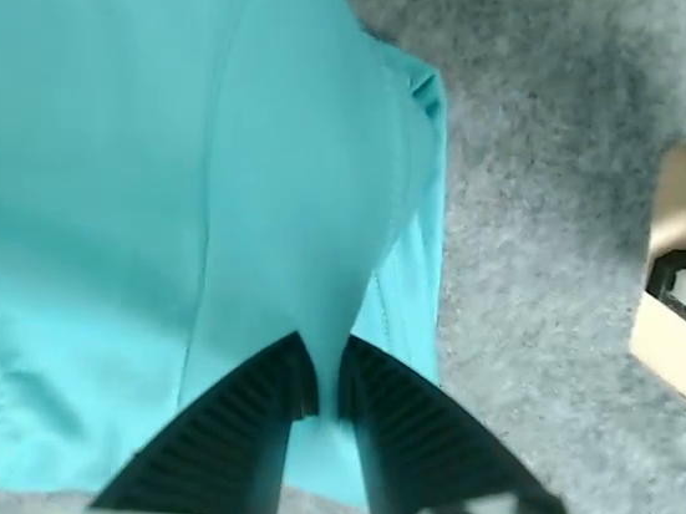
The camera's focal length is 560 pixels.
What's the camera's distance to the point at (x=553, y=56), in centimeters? About 16.4cm
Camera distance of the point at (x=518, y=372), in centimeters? About 22.3cm
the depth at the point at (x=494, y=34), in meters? About 0.155m
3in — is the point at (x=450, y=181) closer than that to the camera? No
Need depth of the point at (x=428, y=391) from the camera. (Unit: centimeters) About 10.9cm
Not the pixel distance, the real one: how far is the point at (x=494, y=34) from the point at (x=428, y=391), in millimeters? About 102mm
